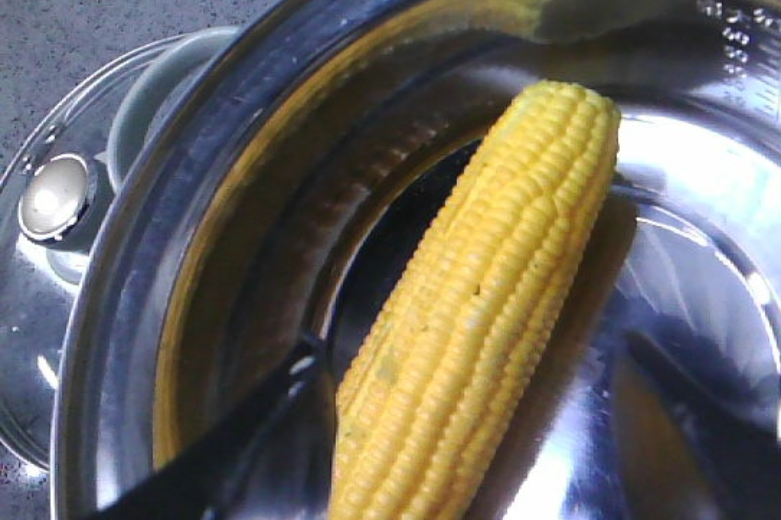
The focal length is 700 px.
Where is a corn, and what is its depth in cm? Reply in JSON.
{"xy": [434, 385], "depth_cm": 19.2}
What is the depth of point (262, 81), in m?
0.210
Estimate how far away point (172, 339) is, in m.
0.197
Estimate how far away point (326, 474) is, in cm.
10.7
